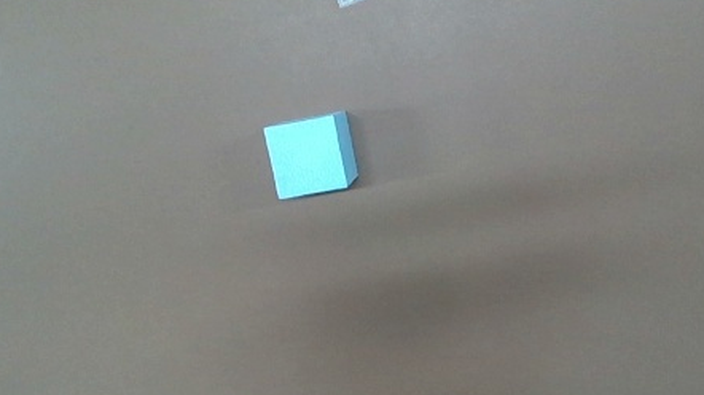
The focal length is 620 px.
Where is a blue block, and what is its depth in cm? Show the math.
Position in the image: (312, 158)
Edge pixels: (304, 120), (319, 192)
Size in the image = sqrt((319 - 304)^2 + (192 - 120)^2) = 74 px
Real size: about 5.8 cm
Depth = focal length * real size / size in the image = 620 * 5.8 / 74 = 48.6 cm
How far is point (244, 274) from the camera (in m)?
0.59
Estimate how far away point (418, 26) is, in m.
0.53
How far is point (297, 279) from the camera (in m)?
0.59
